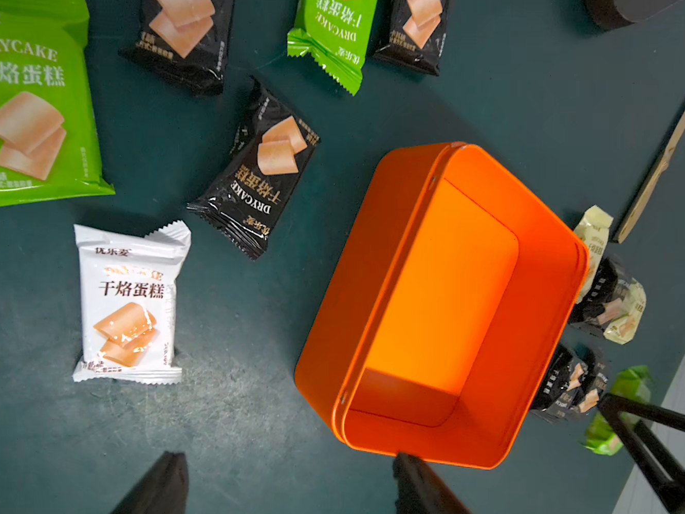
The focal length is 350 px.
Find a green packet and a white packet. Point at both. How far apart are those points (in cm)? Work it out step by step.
Green packet: at (335, 10), depth ≈ 18.8 cm
White packet: at (130, 267), depth ≈ 17.1 cm
Offset in the image plane ≈ 16.8 cm
Depth offset = 18.8 − 17.1 = 1.7 cm
Straight-line distance = √(offset in the image plane² + depth offset²) = √(16.8² + 1.7²) = 16.9 cm
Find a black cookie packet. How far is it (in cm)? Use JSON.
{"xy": [411, 49], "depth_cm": 21.2}
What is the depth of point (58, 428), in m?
0.188
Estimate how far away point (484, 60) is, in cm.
25.5
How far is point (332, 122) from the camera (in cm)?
21.6
